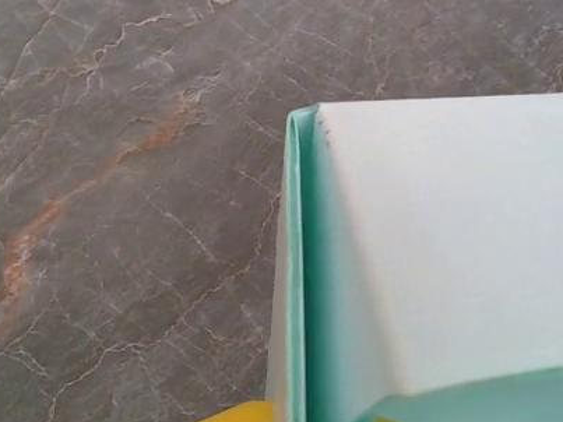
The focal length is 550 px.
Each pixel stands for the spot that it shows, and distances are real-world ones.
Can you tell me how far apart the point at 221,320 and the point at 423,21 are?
14.9cm

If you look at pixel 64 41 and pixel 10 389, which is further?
pixel 64 41

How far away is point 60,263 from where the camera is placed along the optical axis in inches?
6.36

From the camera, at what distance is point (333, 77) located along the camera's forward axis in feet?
0.680

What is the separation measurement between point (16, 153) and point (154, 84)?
2.01 inches

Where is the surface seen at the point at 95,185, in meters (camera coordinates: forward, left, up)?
(0.174, 0.059, 0.008)

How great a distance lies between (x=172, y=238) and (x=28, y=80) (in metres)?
0.076

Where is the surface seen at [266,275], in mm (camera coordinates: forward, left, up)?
(169, 5, -20)

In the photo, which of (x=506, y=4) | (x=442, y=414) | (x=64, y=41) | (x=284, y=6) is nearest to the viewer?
(x=442, y=414)

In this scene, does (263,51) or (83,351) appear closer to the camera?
(83,351)

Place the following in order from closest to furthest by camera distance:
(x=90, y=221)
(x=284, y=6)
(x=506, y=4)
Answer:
(x=90, y=221), (x=284, y=6), (x=506, y=4)

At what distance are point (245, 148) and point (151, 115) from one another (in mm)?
34

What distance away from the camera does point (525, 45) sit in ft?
0.756

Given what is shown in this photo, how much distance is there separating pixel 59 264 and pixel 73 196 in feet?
0.074

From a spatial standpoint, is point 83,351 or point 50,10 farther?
point 50,10

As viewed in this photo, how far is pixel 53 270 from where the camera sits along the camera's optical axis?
0.527 ft

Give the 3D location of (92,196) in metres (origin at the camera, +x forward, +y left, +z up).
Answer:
(0.172, 0.059, 0.005)

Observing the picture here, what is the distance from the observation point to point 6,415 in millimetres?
142

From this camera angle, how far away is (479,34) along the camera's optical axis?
0.229 m

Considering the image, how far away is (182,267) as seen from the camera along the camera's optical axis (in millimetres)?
166

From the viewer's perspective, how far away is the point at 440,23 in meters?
0.228

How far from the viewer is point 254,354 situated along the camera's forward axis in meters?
0.158
